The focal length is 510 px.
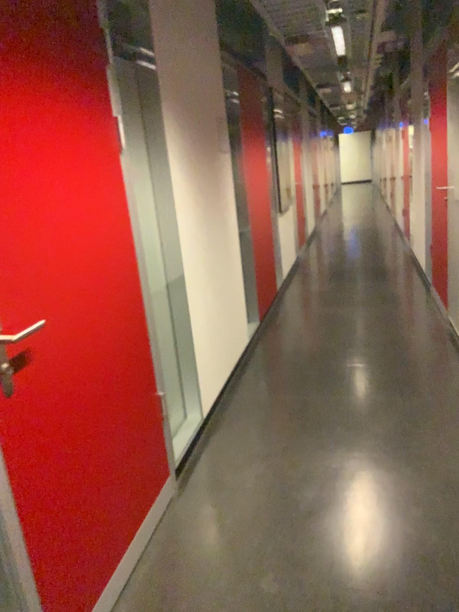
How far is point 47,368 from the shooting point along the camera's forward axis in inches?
57.3

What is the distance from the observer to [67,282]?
157cm

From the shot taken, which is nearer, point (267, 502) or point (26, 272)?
point (26, 272)

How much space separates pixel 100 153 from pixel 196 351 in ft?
4.15

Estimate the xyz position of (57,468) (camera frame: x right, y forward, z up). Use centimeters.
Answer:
(-49, 148, -49)

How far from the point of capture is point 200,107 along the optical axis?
304 cm

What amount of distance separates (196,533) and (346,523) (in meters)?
0.60

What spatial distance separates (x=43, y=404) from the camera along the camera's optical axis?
56.1 inches

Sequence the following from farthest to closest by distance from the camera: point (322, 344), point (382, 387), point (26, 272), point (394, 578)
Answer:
point (322, 344)
point (382, 387)
point (394, 578)
point (26, 272)

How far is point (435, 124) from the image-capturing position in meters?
4.33

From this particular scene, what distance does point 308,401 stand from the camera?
305 cm

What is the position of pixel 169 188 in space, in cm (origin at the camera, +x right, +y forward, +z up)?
(-29, 252, 54)

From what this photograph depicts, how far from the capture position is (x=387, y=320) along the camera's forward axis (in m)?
4.30

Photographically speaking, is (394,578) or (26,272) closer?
(26,272)

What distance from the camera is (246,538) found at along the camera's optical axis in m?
2.00

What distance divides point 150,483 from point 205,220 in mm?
1563

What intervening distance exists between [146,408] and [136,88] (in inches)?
55.9

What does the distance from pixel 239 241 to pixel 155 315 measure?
150 cm

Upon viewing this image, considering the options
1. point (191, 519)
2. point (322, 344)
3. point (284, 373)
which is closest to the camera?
point (191, 519)

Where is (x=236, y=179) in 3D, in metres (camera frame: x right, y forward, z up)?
(0.06, 3.95, 0.92)

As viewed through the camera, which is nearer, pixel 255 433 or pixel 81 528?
pixel 81 528

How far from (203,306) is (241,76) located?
83.0 inches

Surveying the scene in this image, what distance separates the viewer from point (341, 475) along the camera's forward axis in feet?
7.61
